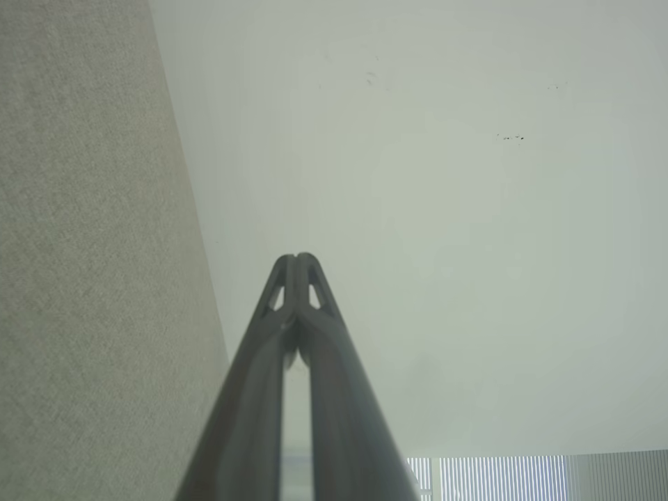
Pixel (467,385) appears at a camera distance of 95.7 centimeters.
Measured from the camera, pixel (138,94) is 25.1 centimeters away.
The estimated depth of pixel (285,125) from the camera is 54.9 centimeters.
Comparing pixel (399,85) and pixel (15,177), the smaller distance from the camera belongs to pixel (15,177).
